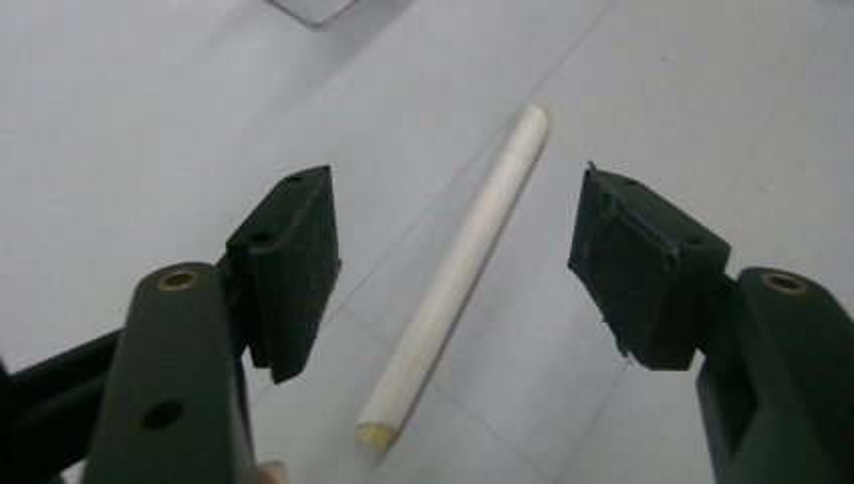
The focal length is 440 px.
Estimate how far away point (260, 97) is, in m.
0.20
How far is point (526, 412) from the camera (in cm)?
14.6
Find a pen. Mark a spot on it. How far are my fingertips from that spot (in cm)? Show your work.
Where the fingertips would meet: at (446, 223), depth: about 10.8 cm
Pen: at (464, 265), depth: about 15.9 cm
Ahead = object depth - fingertip depth = 15.9 - 10.8 = 5.1 cm
Right of the fingertips: about 0.9 cm
Down from the fingertips: about 1.3 cm
Total distance = sqrt(ahead^2 + right^2 + down^2) = sqrt(5.1^2 + 0.9^2 + 1.3^2) = 5.3 cm
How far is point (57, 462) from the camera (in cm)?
6.2
